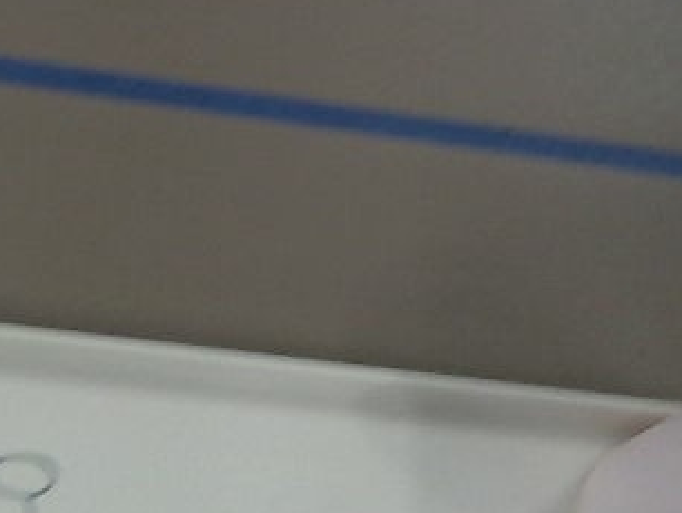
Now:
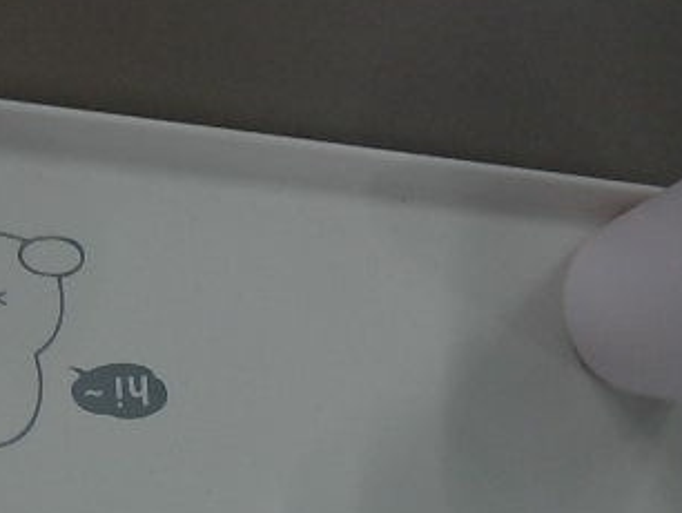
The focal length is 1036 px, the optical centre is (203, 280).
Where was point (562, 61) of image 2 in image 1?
[564, 273]
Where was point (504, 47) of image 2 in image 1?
[502, 260]
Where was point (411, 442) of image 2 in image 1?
out of view
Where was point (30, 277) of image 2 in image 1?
out of view
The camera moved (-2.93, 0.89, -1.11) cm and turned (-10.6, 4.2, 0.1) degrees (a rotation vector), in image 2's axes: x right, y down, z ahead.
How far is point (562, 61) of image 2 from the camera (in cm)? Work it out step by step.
Same point in image 1: (564, 273)
Lens distortion: small
Corrected for the turn = (564, 273) rotated by (10.6, -4.2, -0.1) degrees = (486, 81)
Shift in x = 486 - 562 = -76 px
Pixels from centre = 486 - 203 = 283 px
Depth = (focal length · move right - pixels from centre · move ahead) / shift = (1036 · (-2.93) - 283 · (-1.11)) / (-76) = (-3035.48 - (-314.13)) / (-76) = -2721.35 / (-76) = 35.8 cm
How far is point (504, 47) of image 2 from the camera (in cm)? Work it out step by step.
Same point in image 1: (502, 260)
Lens distortion: small
Corrected for the turn = (502, 260) rotated by (10.6, -4.2, -0.1) degrees = (426, 67)
Shift in x = 426 - 504 = -78 px
Pixels from centre = 426 - 203 = 223 px
Depth = (focal length · move right - pixels from centre · move ahead) / shift = (1036 · (-2.93) - 223 · (-1.11)) / (-78) = (-3035.48 - (-247.53)) / (-78) = -2787.95 / (-78) = 35.7 cm
